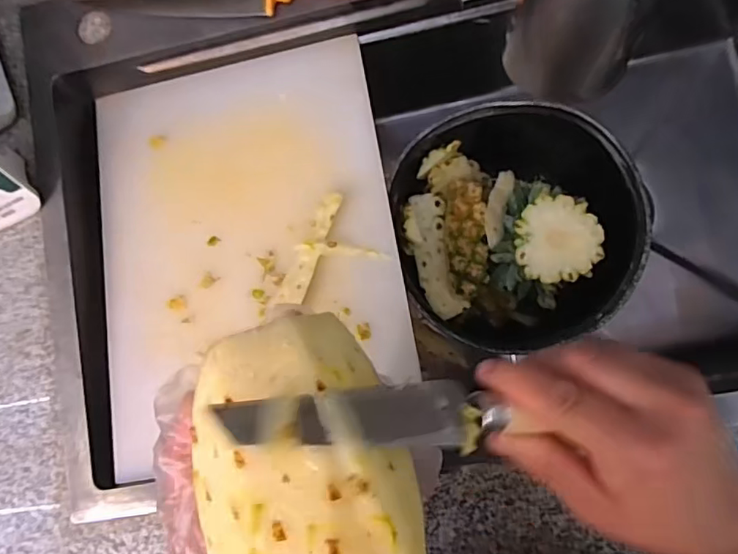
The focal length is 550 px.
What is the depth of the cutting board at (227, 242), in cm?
51.1
